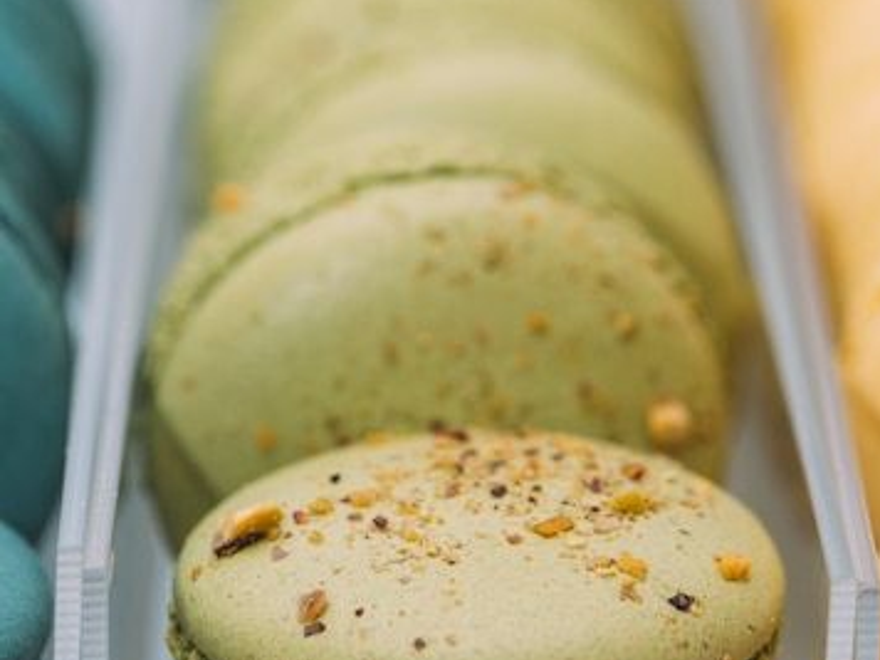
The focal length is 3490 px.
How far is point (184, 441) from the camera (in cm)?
29.5
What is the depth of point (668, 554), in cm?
26.4
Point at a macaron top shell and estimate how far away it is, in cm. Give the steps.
Location: (483, 579)
Edge pixels: (176, 579), (779, 579)
Size in the image = 779 − 176 = 603 px
Actual size ≈ 4.5 cm
Distance from the camera = focal length × actual size ÷ size in the image = 3490 × 4.5 ÷ 603 = 26.0 cm
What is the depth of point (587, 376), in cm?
29.4
